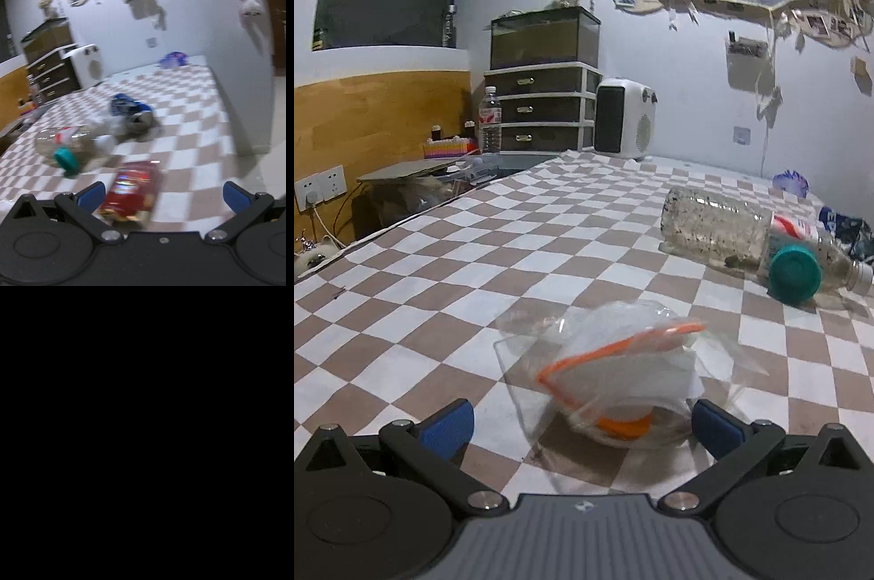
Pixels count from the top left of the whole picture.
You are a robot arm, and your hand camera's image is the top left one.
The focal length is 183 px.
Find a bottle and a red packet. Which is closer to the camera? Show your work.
Bottle: pixel (68, 142), depth ≈ 28.4 cm
Red packet: pixel (135, 188), depth ≈ 19.6 cm
Compare the depths: 19.6 < 28.4
Answer: red packet
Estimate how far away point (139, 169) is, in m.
0.223
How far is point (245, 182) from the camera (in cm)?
106.6
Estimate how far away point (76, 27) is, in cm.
90.8
